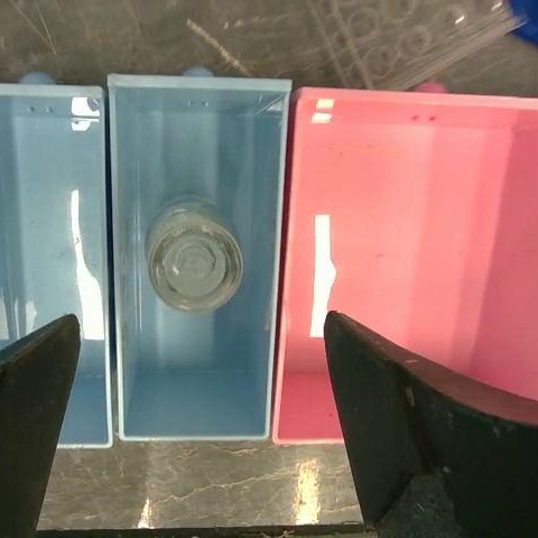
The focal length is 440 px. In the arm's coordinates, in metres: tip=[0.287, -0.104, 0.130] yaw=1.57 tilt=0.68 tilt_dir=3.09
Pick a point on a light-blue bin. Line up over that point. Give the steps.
Light-blue bin: at (195, 386)
Where the gripper would land: (199, 299)
Gap right in the image: about -0.002 m
Gap up in the image: about -0.072 m
Image right, in the arm's axes = (cos(yaw), sin(yaw)) = (cos(1.57), sin(1.57)) = (0.001, 1.000)
Image up, in the arm's axes = (-sin(yaw), cos(yaw)) = (-1.000, 0.001)
Move = gap right * image right + gap up * image up = -0.002 * (0.001, 1.000) + (-0.072) * (-1.000, 0.001) = (0.072, -0.002) m
New position = tip + move = (0.287, -0.104) + (0.072, -0.002) = (0.359, -0.106) m
Distance to move = sqrt(0.072^2 + (-0.002)^2) = 0.072 m
Already lined up (within 0.02 m)? 0.072 >= 0.02, so no
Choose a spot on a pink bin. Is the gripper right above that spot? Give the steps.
Pink bin: at (424, 259)
Where the gripper would land: (199, 299)
Gap right in the image: about 0.141 m
Gap up in the image: about 0.000 m
Image right, in the arm's axes = (cos(yaw), sin(yaw)) = (cos(1.57), sin(1.57)) = (0.001, 1.000)
Image up, in the arm's axes = (-sin(yaw), cos(yaw)) = (-1.000, 0.001)
Move = gap right * image right + gap up * image up = 0.141 * (0.001, 1.000) + 0.000 * (-1.000, 0.001) = (0.000, 0.141) m
New position = tip + move = (0.287, -0.104) + (0.000, 0.141) = (0.287, 0.037) m
Distance to move = sqrt(0.000^2 + 0.141^2) = 0.141 m
Lined up (within 0.02 m)? 0.141 >= 0.02, so no
